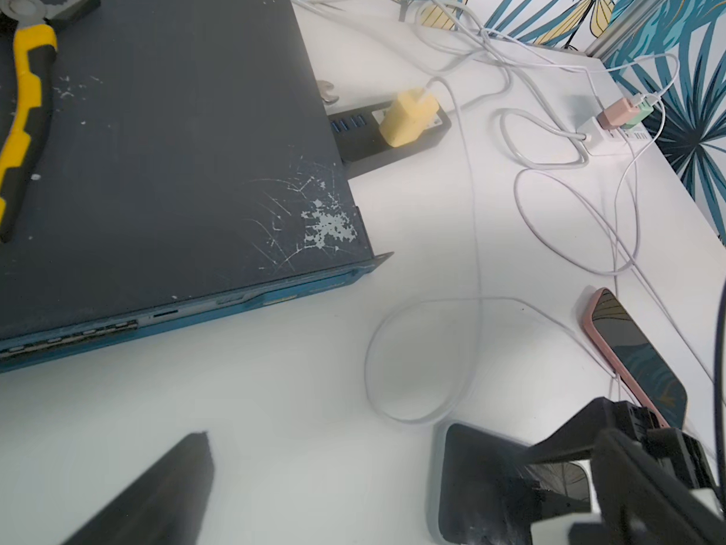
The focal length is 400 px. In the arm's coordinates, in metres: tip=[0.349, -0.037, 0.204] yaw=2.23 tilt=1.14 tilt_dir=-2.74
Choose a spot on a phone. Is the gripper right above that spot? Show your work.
Phone: at (611, 326)
Going straight down, the gripper lands at: (249, 488)
Error right in the image ≈ 0.359 m
Error up in the image ≈ 0.150 m
Image right, in the arm's axes = (cos(yaw), sin(yaw)) = (cos(2.23), sin(2.23)) = (-0.612, 0.790)
Image up, in the arm's axes = (-sin(yaw), cos(yaw)) = (-0.790, -0.612)
Move = error right · image right + error up · image up = 0.359 · (-0.612, 0.790) + 0.150 · (-0.790, -0.612) = (-0.338, 0.192) m
Target = tip + move = (0.349, -0.037) + (-0.338, 0.192) = (0.011, 0.155) m
Distance to move = √((-0.338)² + 0.192²) = 0.389 m
Lined up (within 0.02 m)? 0.389 ≥ 0.02, so no
